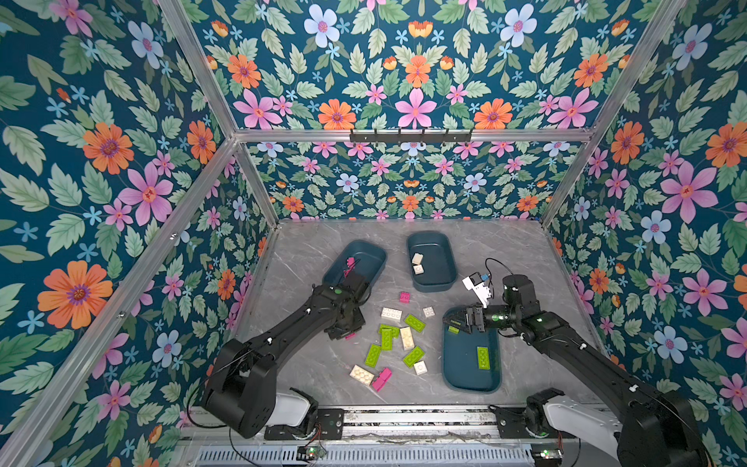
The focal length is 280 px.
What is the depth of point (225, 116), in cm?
88.3
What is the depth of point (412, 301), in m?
0.988
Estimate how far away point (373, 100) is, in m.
0.866
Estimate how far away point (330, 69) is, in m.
0.799
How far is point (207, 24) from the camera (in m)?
0.724
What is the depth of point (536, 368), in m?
0.843
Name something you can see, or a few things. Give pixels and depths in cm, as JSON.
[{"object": "white square brick", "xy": [417, 257], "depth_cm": 108.0}, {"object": "white small brick", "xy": [420, 367], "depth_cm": 84.0}, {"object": "white small brick", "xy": [428, 312], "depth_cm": 94.8}, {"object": "black bracket on rail", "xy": [375, 137], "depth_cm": 93.4}, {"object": "cream long brick", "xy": [407, 337], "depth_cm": 89.7}, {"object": "pink long brick", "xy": [379, 383], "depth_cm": 79.7}]
